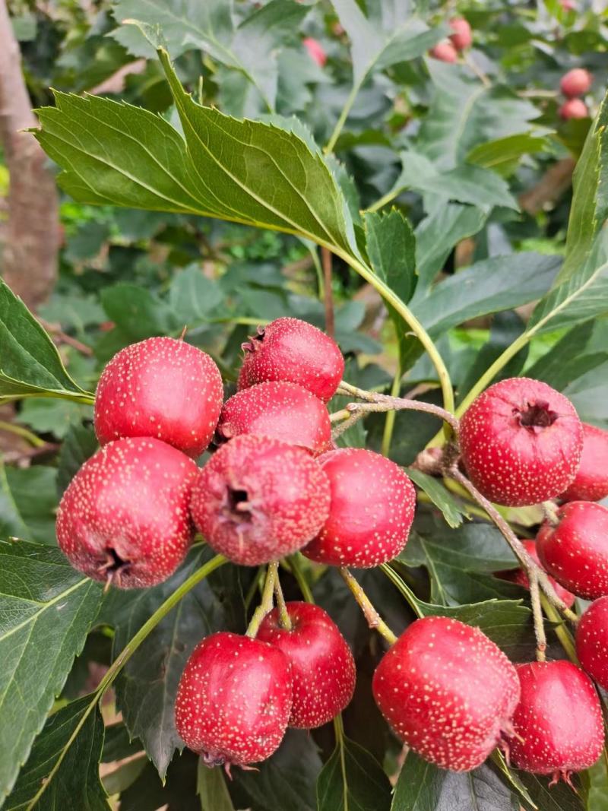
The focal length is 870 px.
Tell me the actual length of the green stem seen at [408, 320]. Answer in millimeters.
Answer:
Roughly 40 mm
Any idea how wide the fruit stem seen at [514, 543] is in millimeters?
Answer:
Roughly 2 mm
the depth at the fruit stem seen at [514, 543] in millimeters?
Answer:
Roughly 149 mm
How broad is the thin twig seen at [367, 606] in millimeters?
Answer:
Roughly 2 mm
